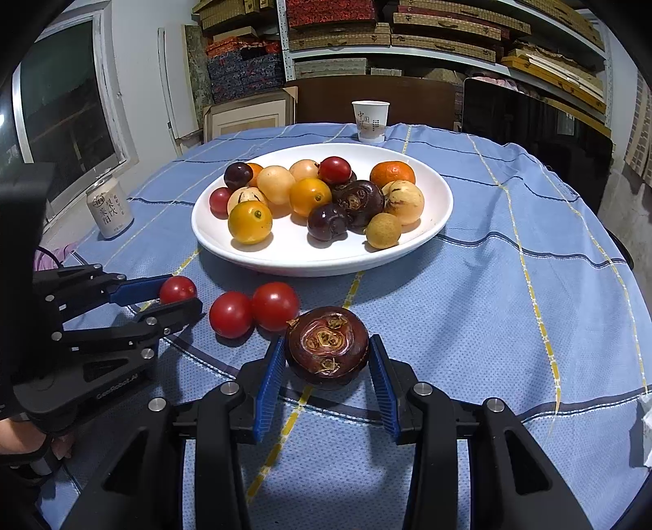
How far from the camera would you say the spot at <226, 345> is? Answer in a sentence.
The camera is 6.1 inches from the spot at <226, 345>.
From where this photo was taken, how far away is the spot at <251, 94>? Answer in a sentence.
It's 47.9 inches away.
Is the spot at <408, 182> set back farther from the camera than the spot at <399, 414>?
yes
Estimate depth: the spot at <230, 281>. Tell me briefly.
Roughly 7.7 inches from the viewpoint.
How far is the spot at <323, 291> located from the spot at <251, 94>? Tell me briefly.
About 64.1 inches apart.
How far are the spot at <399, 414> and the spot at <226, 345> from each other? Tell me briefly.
~4.9 inches
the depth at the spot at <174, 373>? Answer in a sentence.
I'd estimate 5.5 inches.
